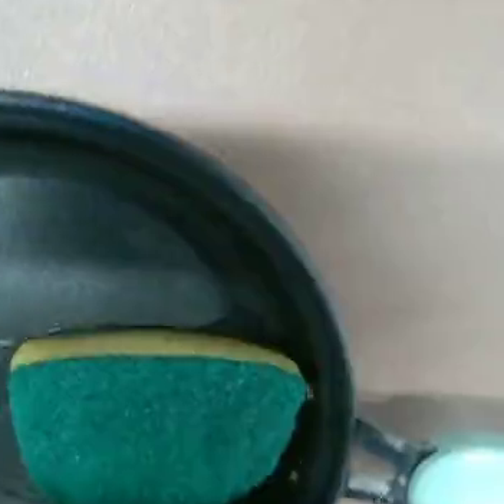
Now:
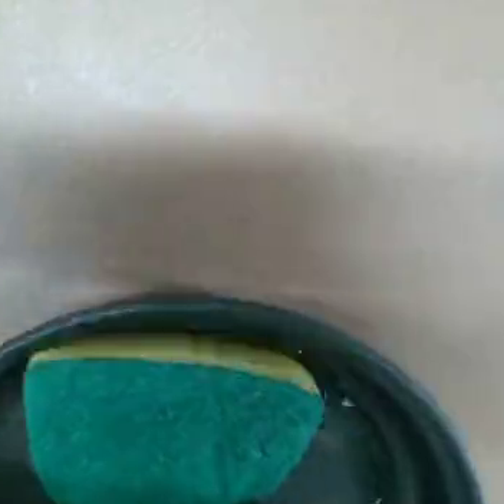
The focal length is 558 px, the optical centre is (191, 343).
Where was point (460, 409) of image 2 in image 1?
[326, 249]
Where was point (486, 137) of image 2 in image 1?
out of view
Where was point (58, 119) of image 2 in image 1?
out of view
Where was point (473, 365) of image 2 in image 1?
[333, 194]
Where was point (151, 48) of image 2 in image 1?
out of view
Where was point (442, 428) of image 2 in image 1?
[280, 241]
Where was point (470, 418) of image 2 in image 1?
[338, 259]
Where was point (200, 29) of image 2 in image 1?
out of view
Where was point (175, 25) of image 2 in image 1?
out of view
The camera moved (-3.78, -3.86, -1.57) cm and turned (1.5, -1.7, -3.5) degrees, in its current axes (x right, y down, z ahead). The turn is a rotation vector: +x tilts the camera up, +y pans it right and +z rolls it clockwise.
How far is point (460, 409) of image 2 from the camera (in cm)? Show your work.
Match in image 1: (326, 249)
Lens distortion: small
Corrected for the turn = (326, 249) rotated by (-1.5, 1.7, 3.5) degrees = (348, 272)
Shift in y = 272 - 409 = -137 px
Pixels from centre = 272 - 343 = -71 px
Depth = (focal length * move down - pixels from centre * move ahead) / shift = (558 * (-3.86) - (-71) * (-1.57)) / (-137) = (-2153.88 - 111.47) / (-137) = -2265.35 / (-137) = 16.5 cm
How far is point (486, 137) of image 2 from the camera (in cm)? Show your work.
Match in image 1: out of view, so can't triangulate
Depth by eye ≈ 13.7 cm
